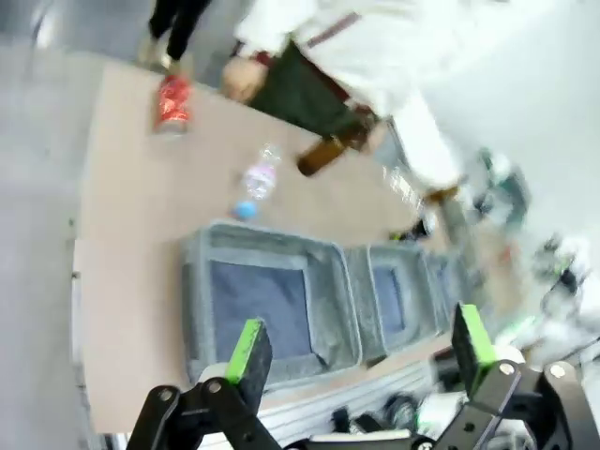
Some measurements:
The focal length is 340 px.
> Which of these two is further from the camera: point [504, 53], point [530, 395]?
Point [504, 53]
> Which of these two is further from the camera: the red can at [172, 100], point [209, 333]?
The red can at [172, 100]
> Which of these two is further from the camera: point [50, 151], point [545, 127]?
Point [545, 127]
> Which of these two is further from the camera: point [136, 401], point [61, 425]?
Point [61, 425]
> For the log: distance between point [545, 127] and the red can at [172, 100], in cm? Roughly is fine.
336 centimetres
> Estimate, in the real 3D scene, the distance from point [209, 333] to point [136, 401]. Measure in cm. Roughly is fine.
14 centimetres
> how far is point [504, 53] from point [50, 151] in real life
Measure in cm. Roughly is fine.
312 centimetres
